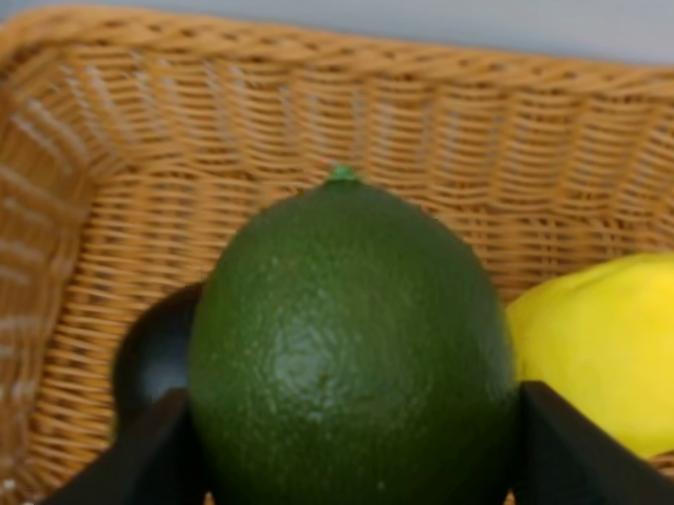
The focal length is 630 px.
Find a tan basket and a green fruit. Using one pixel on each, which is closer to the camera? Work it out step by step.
Tan basket: at (153, 126), depth ~ 24.9 cm
Green fruit: at (352, 367), depth ~ 8.7 cm
Compare the depths: 8.7 < 24.9
Answer: green fruit
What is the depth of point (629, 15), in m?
0.218
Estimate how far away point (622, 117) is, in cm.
22.9
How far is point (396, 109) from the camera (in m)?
0.236
